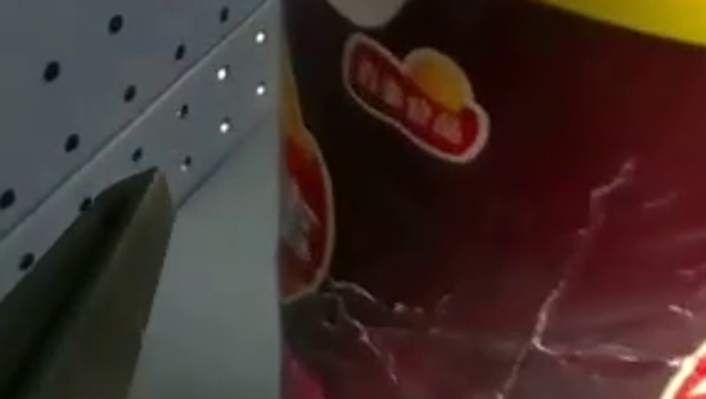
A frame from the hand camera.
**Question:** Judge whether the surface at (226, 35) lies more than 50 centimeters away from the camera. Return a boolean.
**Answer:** False

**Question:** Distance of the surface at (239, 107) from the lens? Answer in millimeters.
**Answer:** 322

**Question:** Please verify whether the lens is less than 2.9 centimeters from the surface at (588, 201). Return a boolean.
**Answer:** False

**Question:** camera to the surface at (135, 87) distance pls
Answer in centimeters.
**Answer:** 25.5

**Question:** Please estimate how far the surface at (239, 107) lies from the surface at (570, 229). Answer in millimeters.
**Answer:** 263

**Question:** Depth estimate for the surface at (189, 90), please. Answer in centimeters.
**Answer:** 28.5

